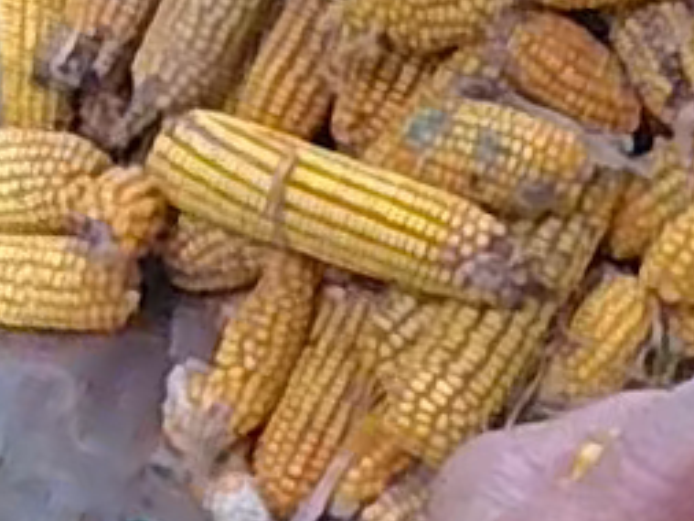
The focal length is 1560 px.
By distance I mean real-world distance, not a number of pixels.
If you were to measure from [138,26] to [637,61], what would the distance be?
9.77 inches

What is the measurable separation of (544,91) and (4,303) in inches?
10.67

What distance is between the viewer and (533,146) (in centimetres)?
64.8

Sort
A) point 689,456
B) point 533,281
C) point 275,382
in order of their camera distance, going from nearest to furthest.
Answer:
point 689,456 → point 533,281 → point 275,382

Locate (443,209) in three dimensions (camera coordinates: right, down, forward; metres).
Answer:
(0.040, -0.021, 0.653)

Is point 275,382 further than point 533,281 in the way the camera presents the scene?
Yes

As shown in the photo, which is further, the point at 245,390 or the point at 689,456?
the point at 245,390

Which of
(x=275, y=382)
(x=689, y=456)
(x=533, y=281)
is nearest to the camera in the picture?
(x=689, y=456)

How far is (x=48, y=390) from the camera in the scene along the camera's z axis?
75.8 centimetres

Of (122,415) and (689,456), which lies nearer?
(689,456)

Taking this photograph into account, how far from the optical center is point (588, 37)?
683 millimetres

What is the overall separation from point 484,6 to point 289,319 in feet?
0.554

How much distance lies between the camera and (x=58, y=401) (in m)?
0.755

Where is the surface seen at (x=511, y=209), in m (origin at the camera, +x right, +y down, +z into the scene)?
(0.070, -0.021, 0.657)

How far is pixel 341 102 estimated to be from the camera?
748 millimetres

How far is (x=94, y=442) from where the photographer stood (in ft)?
2.453

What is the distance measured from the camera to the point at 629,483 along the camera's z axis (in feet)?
0.909

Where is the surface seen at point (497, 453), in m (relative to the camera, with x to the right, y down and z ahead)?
(0.031, 0.040, 0.325)

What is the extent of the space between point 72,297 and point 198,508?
0.114 m

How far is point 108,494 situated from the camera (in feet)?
2.433

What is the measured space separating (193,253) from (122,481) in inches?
4.35

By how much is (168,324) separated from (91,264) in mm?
60

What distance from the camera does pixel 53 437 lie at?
0.749 metres
